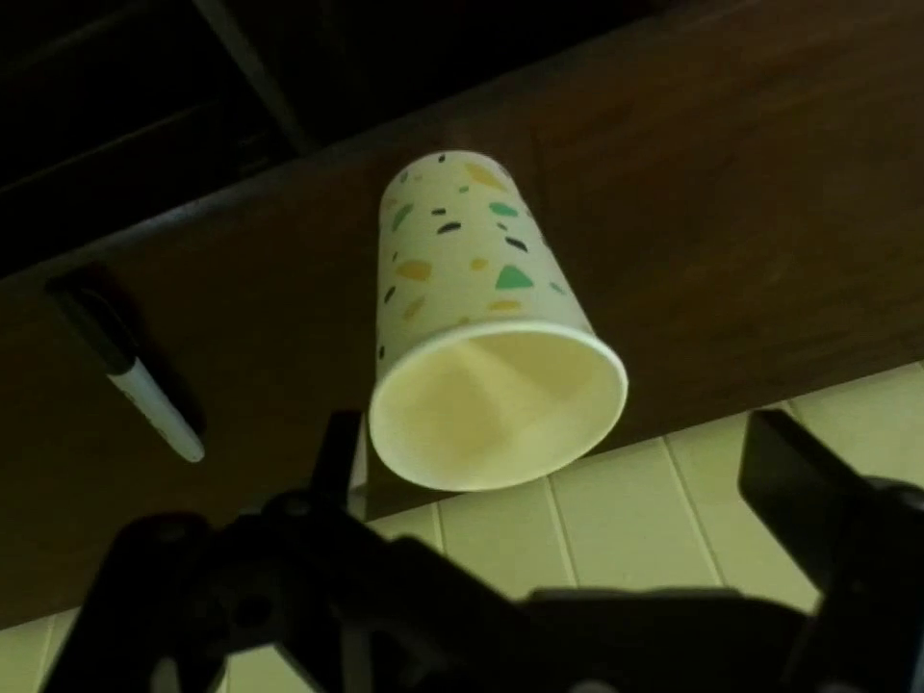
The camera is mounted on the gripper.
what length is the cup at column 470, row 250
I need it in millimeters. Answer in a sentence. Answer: At its longest, the cup at column 470, row 250 measures roughly 120 mm.
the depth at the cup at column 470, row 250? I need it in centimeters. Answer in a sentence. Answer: The distance from the camera to the cup at column 470, row 250 is 22.7 cm.
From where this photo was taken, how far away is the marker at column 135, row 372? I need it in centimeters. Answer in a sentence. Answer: From the viewpoint of this photo, the marker at column 135, row 372 is 32.8 cm away.
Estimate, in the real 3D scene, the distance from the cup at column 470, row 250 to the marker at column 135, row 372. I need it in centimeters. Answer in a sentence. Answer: The 3D distance between the cup at column 470, row 250 and the marker at column 135, row 372 comes to 18.5 cm.
